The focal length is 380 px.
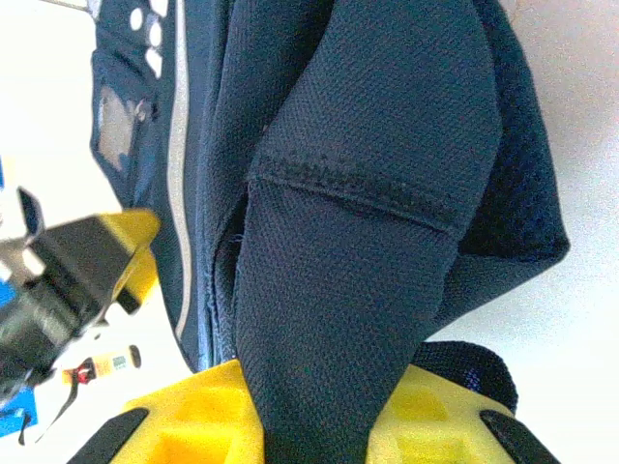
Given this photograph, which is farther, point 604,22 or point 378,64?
point 604,22

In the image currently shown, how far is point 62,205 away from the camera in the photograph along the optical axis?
0.596m

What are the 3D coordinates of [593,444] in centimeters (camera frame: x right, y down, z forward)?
(10.2, 7.6, 13.5)

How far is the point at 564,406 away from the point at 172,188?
232 mm

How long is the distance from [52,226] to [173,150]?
0.090m

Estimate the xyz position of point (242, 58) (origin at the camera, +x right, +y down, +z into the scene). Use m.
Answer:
(-0.013, -0.035, 0.076)

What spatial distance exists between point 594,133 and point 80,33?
744 mm

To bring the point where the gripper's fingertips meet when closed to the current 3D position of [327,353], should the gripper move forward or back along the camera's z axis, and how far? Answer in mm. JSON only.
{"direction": "back", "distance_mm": 34}

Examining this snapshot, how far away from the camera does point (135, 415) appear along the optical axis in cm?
6.2

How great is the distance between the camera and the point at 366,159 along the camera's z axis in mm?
60

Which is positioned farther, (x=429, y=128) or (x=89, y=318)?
(x=89, y=318)

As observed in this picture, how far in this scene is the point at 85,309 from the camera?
236 millimetres

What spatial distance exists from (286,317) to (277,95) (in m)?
0.046

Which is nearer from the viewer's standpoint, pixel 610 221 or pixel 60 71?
pixel 610 221

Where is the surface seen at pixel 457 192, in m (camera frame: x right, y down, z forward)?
(0.025, -0.006, 0.062)

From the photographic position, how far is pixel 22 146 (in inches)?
22.32

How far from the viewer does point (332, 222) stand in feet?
0.202

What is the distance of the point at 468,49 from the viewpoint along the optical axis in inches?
2.53

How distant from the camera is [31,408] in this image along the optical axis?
561mm

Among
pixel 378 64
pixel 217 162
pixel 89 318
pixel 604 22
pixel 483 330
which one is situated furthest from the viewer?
pixel 89 318

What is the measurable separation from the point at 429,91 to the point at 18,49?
72.9 cm

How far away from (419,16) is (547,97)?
98mm

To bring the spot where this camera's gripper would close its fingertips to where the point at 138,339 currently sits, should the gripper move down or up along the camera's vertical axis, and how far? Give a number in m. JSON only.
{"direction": "down", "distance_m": 0.128}

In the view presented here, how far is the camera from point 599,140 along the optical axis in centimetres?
12.4

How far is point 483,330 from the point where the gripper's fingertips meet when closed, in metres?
0.100

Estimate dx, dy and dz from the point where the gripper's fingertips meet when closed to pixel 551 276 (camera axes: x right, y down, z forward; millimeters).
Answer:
(89, -17, 45)

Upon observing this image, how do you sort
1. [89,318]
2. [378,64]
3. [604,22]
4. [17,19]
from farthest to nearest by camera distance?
[17,19] > [89,318] > [604,22] > [378,64]
